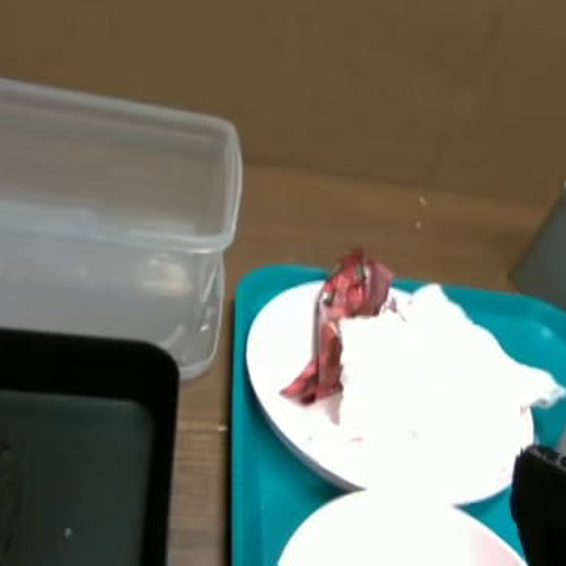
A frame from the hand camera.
Tell the distance of the fingers tips to the teal tray at pixel (277, 489). (Unit: cm) 19 centimetres
Tell the distance of the fingers tips to the red wrapper at pixel (357, 283). (Unit: cm) 28 centimetres
Tell the distance of the fingers tips to the big white plate at pixel (280, 337). (Unit: cm) 25 centimetres
